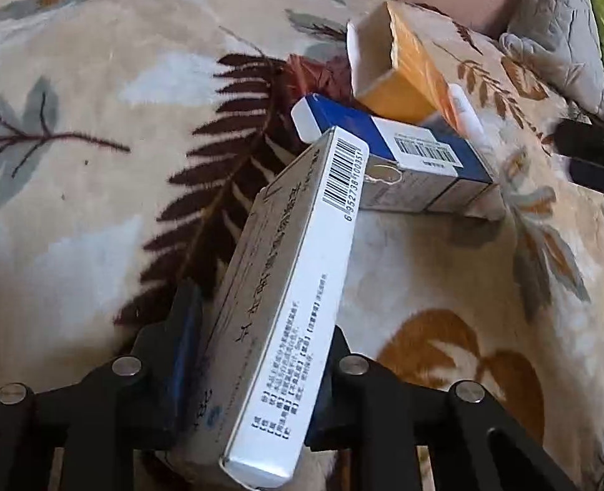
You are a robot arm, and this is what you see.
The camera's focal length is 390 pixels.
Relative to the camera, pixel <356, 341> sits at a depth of 14.3cm.
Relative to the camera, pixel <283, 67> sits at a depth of 19.7cm.
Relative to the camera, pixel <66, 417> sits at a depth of 6.4cm.
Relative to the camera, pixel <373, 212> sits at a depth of 18.7cm.
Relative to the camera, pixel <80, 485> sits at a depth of 4.6cm.
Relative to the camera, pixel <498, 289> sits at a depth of 19.4cm.
